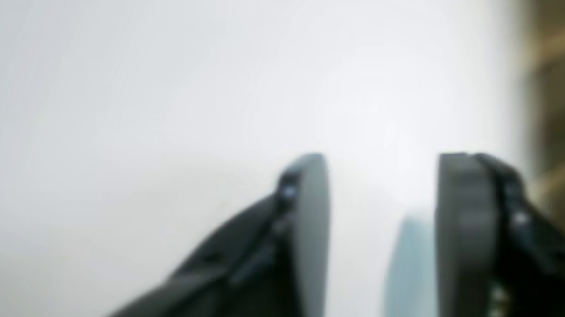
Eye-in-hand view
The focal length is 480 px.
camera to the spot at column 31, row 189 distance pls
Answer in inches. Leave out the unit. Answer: 5.5
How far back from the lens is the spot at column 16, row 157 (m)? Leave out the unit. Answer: 0.142
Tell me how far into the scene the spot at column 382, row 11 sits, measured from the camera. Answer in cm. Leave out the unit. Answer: 13.6
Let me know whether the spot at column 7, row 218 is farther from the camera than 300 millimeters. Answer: No.
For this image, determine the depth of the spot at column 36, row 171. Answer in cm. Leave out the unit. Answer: 14.0
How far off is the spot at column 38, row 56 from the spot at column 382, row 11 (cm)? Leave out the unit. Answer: 9.3
